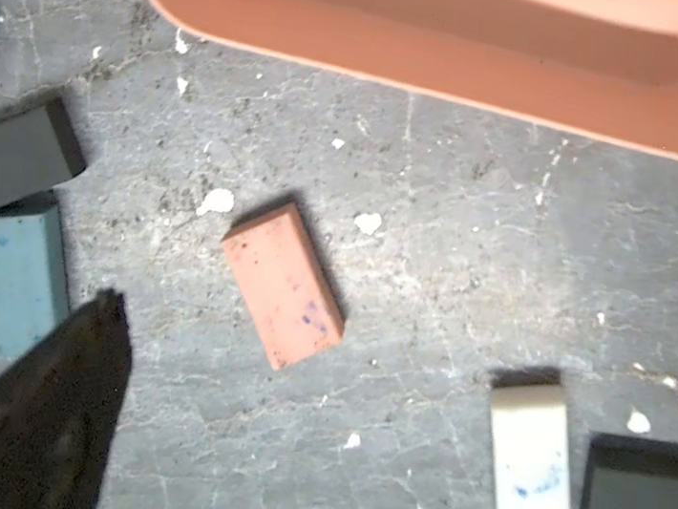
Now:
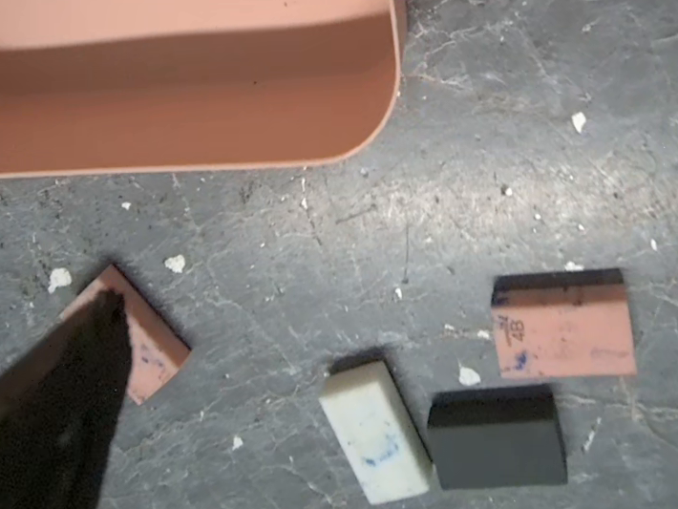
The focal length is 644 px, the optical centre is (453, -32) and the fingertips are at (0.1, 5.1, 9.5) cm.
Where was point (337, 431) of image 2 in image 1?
[499, 450]
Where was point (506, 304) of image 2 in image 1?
out of view
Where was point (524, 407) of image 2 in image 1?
out of view
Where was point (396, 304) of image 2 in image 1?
[593, 328]
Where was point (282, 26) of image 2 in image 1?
[593, 16]
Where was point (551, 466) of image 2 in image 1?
out of view
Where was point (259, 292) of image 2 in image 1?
[450, 278]
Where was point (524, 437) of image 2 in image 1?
out of view
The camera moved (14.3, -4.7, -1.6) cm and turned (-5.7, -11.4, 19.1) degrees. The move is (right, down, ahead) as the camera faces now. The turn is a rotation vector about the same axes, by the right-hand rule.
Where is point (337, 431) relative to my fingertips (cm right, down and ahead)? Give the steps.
Same point in image 1: (499, 450)
Lens distortion: small
Without the rotation = (499, 450) rotated by (5.7, 11.4, -19.1) degrees = (768, 320)
Disparity in x = 768 − 337 = 431 px
Pixels from centre = 768 − 453 = 315 px
Depth = (focal length × move right − pixels from centre × move ahead) / disparity = (644 × 14.3 − 315 × (-1.6)) / 431 = (9209.2 − (-504)) / 431 = 9713.2 / 431 = 22.5 cm
Right of the camera ≈ -4.0 cm
Down from the camera ≈ 15.1 cm
Offset = (right, down, depth) − fingertips = (-4.0, 15.1, 22.5) − (0.1, 5.1, 9.5) = (-4.1, 10.0, 13.0) cm
Would closing now pinch that exact spot? no
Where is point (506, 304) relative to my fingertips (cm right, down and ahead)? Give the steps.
Same point in image 1: out of view, so can't triangulate
Depth ≈ 21.2 cm
Right of the camera ≈ 1.8 cm
Down from the camera ≈ 10.3 cm
Offset = (right, down, depth) − fingertips = (1.8, 10.3, 21.2) − (0.1, 5.1, 9.5) = (1.7, 5.2, 11.7) cm
Would closing now pinch that exact spot? no
